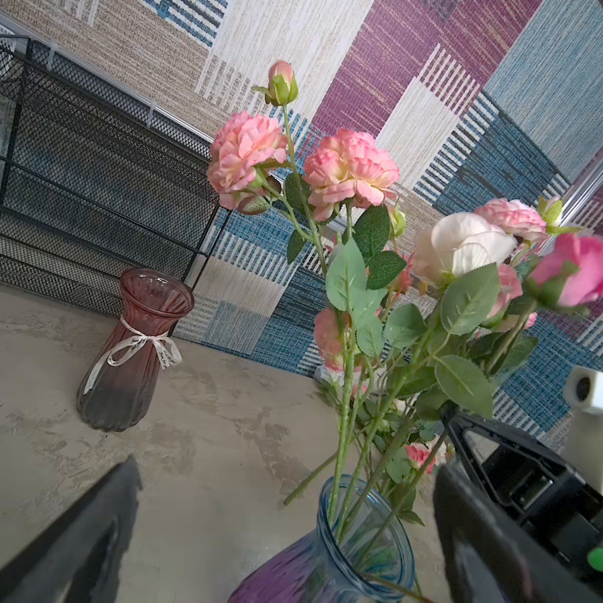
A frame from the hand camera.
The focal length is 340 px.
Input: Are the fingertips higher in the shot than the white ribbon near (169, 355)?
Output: nope
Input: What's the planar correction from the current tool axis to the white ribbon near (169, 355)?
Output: 15.3 cm to the left and 18.9 cm down
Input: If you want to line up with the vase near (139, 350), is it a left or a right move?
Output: left
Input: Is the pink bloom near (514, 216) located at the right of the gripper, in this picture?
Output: yep
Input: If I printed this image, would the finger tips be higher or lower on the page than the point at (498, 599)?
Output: higher
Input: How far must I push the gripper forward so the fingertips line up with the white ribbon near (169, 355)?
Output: approximately 31.4 cm
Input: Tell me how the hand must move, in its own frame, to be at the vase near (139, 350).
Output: 19.0 cm to the left, 17.8 cm down and 30.9 cm forward
